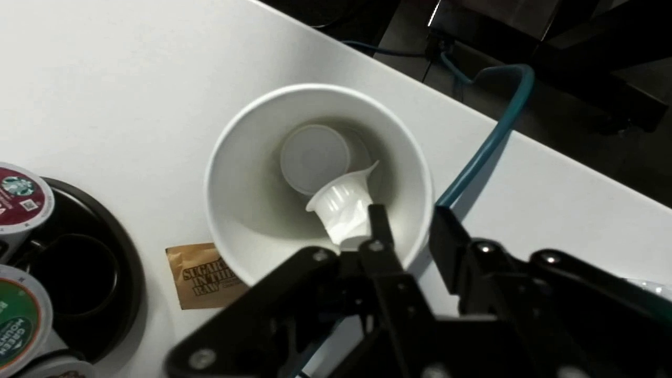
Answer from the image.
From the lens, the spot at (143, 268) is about 28.0 cm away.
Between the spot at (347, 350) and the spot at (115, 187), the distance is 20.2 cm.
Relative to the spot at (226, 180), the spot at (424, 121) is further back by 8.4 cm.
